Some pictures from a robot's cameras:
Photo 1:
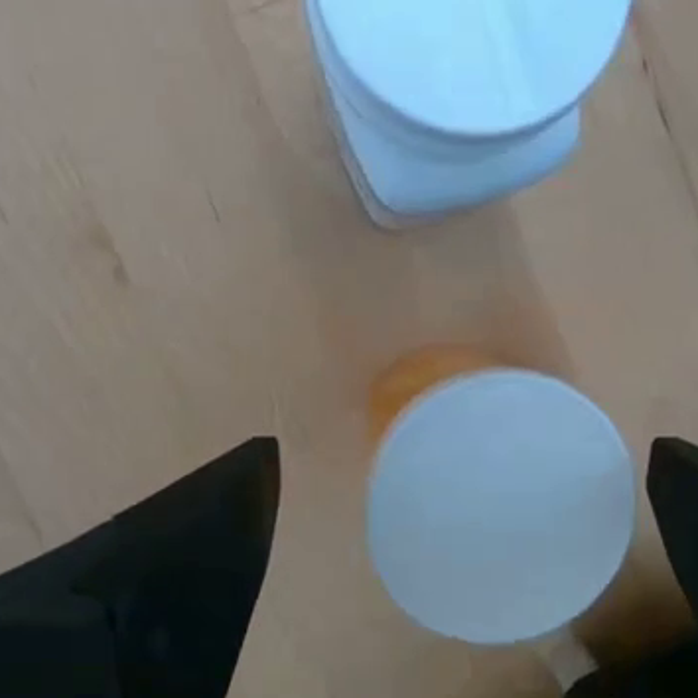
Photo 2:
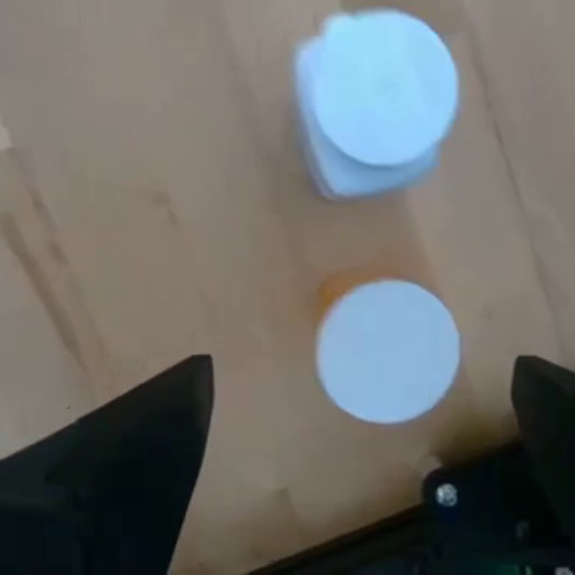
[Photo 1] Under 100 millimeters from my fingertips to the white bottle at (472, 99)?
Yes.
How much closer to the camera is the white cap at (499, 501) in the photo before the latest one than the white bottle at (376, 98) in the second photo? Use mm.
33
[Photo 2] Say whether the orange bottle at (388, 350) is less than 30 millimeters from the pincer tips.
No.
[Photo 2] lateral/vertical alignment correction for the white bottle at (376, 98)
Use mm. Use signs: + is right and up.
(2, 54)
